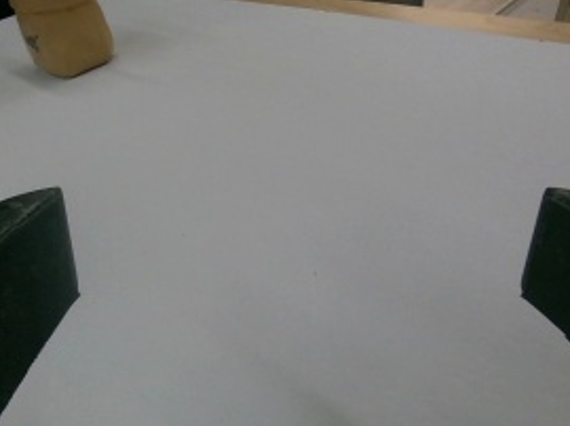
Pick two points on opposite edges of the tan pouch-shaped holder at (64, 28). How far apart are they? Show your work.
Real size: about 7.2 cm
Opposite edges: (22, 34), (98, 4)
Apparent size = sqrt((98 - 22)^2 + (34 - 4)^2) = 82 px
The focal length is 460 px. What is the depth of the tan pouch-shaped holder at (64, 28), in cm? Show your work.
Depth = focal length * real size / apparent size = 460 * 7.2 / 82 = 40.4 cm
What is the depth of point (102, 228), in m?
0.244
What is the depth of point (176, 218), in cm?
24.3
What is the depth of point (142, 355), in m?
0.182
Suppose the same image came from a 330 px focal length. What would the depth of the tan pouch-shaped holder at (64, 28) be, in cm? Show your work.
Depth = focal length * real size / apparent size = 330 * 7.2 / 82 = 29.0 cm
